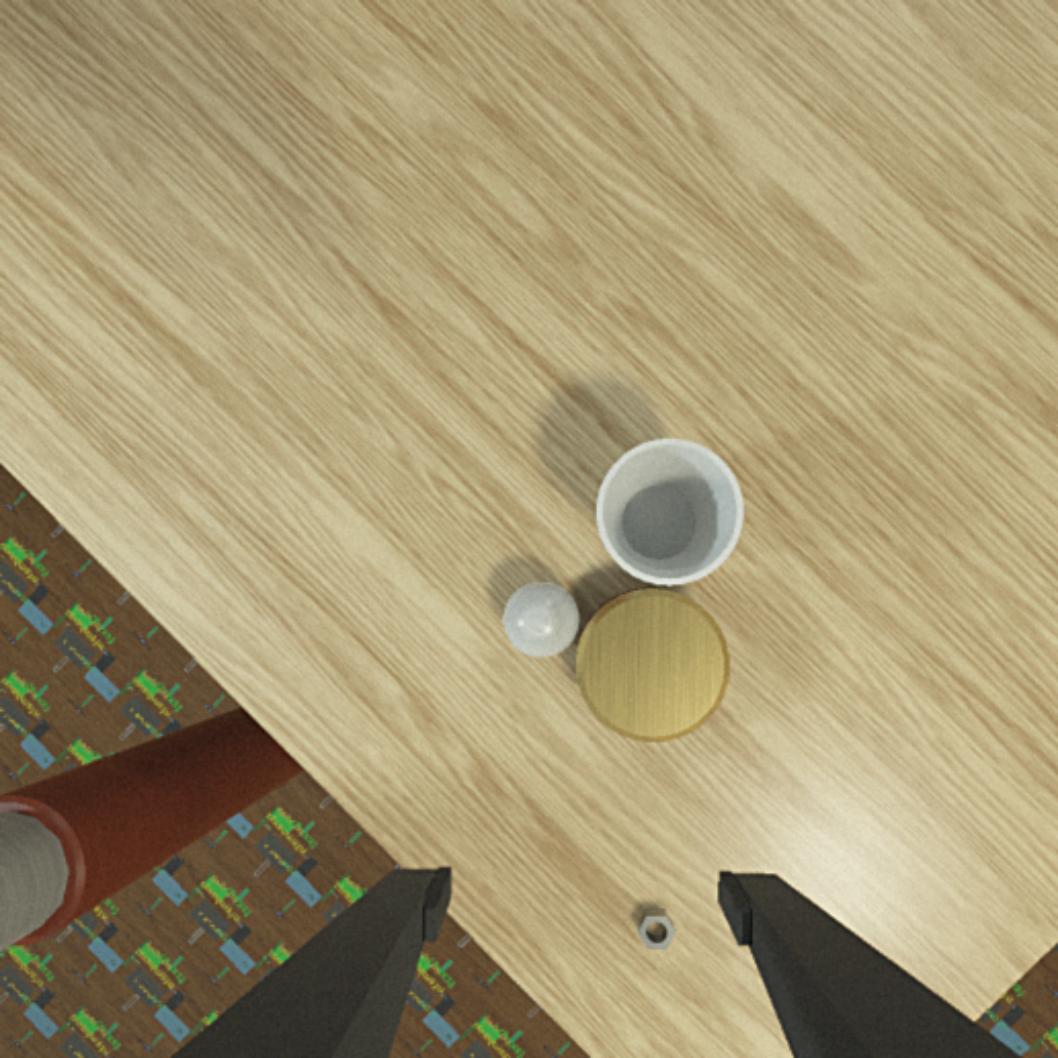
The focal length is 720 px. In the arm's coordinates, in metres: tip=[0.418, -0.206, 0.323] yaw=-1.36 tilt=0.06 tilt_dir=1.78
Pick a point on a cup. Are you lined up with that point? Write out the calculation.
Cup: pixel (669, 511)
Where the gripper would land: (601, 662)
Gap right in the image: about 0.037 m
Gap up in the image: about 0.086 m
Image right, in the arm's axes = (cos(yaw), sin(yaw)) = (cos(-1.36), sin(-1.36)) = (0.209, -0.978)
Image up, in the arm's axes = (-sin(yaw), cos(yaw)) = (0.978, 0.209)
Move = gap right * image right + gap up * image up = 0.037 * (0.209, -0.978) + 0.086 * (0.978, 0.209) = (0.092, -0.018) m
Target = tip + move = (0.418, -0.206) + (0.092, -0.018) = (0.510, -0.224) m
Length of the move = sqrt(0.092^2 + (-0.018)^2) = 0.094 m
Lined up (within 0.02 m)? 0.094 >= 0.02, so no
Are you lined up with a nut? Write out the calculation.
Nut: pixel (663, 936)
Where the gripper would land: (601, 662)
Gap right in the image: about 0.040 m
Gap up in the image: about -0.164 m
Image right, in the arm's axes = (cos(yaw), sin(yaw)) = (cos(-1.36), sin(-1.36)) = (0.209, -0.978)
Image up, in the arm's axes = (-sin(yaw), cos(yaw)) = (0.978, 0.209)
Move = gap right * image right + gap up * image up = 0.040 * (0.209, -0.978) + (-0.164) * (0.978, 0.209) = (-0.152, -0.073) m
Target = tip + move = (0.418, -0.206) + (-0.152, -0.073) = (0.266, -0.279) m
Length of the move = sqrt((-0.152)^2 + (-0.073)^2) = 0.169 m
Lined up (within 0.02 m)? 0.169 >= 0.02, so no
